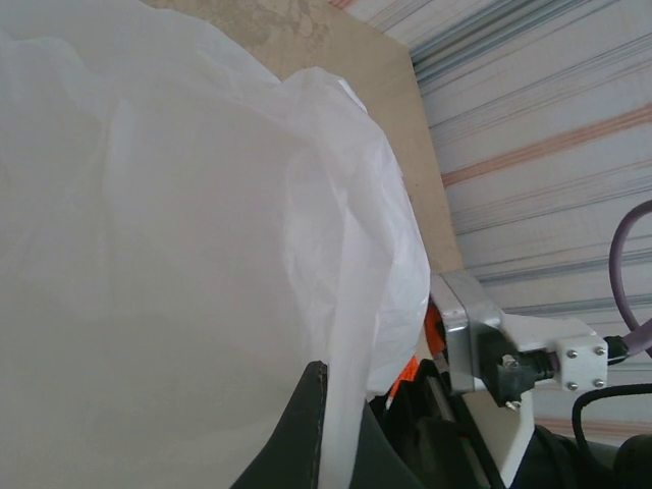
depth reading for the surface at x=422, y=375	8.4 inches
the surface at x=274, y=46 range from camera	19.0 inches
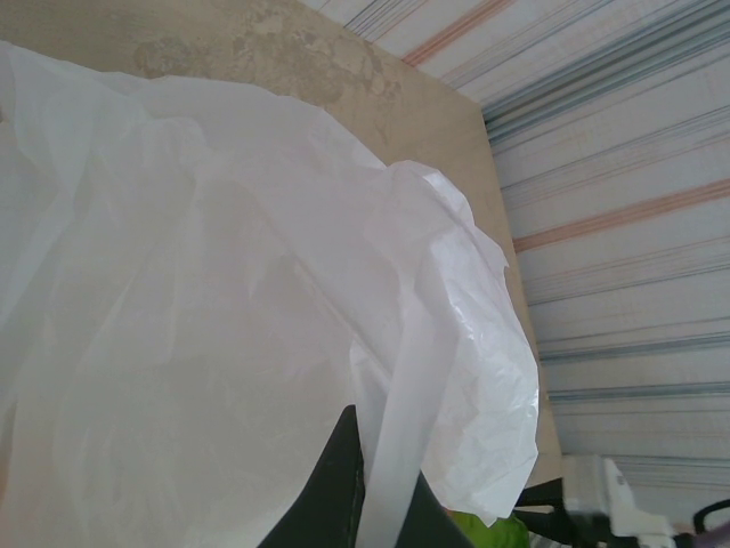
depth reading for the surface at x=682, y=195	27.4 inches
the surface at x=41, y=209 range from camera	10.2 inches
